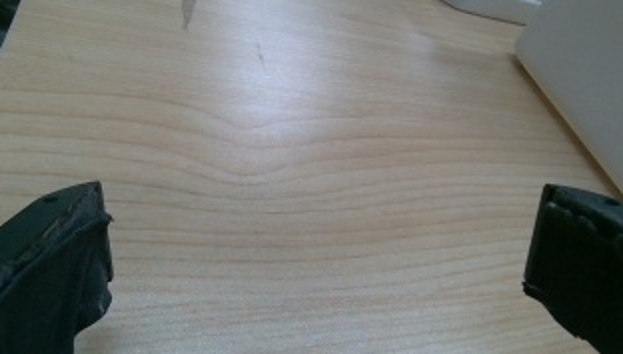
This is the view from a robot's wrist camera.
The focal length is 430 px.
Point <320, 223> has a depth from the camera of 16.7 centimetres.
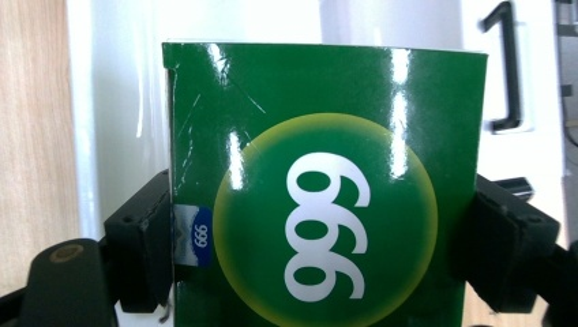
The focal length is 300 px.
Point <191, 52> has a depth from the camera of 6.6 centimetres.
